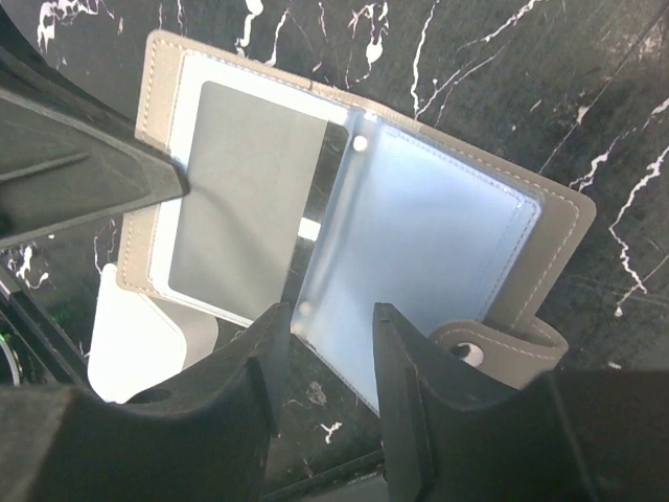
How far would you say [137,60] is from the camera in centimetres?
21.8

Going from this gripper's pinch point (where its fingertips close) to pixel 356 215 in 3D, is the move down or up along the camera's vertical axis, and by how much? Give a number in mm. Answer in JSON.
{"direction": "up", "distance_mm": 33}

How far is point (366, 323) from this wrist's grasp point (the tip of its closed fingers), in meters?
0.022

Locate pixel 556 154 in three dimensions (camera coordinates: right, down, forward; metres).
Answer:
(0.065, -0.028, 0.132)

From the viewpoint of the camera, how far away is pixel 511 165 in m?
0.138

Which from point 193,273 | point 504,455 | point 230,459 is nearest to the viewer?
point 504,455

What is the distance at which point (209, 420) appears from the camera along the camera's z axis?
0.072 meters

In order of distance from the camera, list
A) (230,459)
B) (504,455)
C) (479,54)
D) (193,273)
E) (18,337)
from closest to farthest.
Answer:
(504,455), (230,459), (479,54), (193,273), (18,337)

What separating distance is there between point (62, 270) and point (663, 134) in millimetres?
343

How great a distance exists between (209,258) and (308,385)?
7.7cm

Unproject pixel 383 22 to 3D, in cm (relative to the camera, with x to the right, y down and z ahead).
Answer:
(1.6, -7.5, 15.0)

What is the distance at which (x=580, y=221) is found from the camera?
0.418 ft

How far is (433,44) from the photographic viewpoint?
14.3 centimetres

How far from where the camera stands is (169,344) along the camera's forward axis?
0.227m

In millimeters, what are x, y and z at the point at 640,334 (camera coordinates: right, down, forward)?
(90, 25, 132)

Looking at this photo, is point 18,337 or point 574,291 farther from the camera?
point 18,337

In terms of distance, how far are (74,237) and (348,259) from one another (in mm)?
217

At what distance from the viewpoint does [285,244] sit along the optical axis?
17.1 cm

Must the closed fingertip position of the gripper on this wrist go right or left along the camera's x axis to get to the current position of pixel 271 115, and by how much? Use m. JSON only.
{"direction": "left", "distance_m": 0.020}

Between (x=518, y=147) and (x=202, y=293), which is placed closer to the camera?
(x=518, y=147)

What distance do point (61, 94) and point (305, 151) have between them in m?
0.094

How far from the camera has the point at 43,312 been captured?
1.148 feet

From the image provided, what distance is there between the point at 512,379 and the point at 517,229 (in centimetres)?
4.4

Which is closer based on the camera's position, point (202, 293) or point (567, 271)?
point (567, 271)

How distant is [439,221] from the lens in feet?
0.471

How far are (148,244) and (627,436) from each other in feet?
0.585

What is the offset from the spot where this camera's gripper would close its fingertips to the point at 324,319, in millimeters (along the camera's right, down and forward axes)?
(-3, 6, 28)
